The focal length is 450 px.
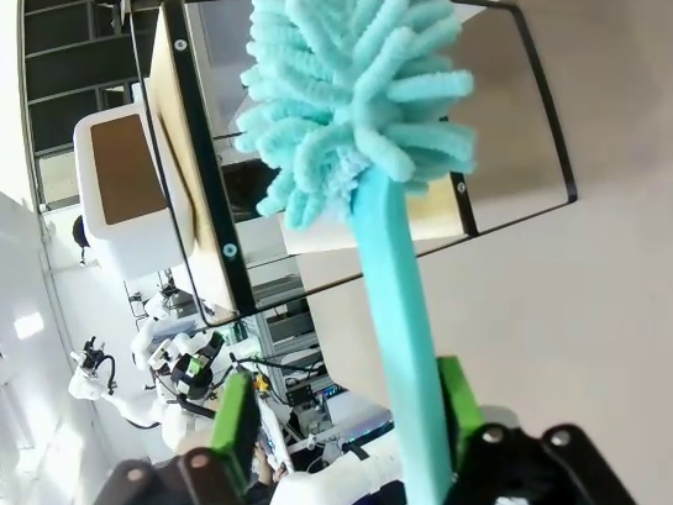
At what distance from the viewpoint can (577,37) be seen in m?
0.349

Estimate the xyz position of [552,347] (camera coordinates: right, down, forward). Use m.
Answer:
(0.266, 0.116, 0.502)

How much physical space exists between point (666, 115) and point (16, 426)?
3593 millimetres

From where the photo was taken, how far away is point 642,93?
1.002ft

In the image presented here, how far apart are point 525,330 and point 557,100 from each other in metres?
0.295

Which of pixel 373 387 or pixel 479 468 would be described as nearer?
pixel 479 468

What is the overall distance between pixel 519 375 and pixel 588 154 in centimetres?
32.8

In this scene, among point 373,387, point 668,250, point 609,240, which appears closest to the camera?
point 668,250

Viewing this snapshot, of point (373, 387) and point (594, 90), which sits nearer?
point (594, 90)

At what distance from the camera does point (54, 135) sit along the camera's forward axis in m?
4.017

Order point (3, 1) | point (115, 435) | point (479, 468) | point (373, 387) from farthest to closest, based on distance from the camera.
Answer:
1. point (115, 435)
2. point (3, 1)
3. point (373, 387)
4. point (479, 468)

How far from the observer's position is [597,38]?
32.9 centimetres

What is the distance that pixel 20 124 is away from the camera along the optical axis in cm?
370.4

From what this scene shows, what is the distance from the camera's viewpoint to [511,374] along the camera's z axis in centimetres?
59.5

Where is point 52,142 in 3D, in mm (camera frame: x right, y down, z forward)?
(-2998, -1173, 4017)

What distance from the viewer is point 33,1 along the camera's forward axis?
3.533 m

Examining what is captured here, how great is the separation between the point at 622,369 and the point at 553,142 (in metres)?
0.250

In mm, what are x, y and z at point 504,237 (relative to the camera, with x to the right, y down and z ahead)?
(215, -19, 550)

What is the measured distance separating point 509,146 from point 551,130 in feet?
0.240

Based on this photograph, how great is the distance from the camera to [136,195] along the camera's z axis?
11.15 inches

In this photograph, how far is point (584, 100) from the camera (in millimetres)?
369

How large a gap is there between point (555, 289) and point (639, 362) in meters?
0.136
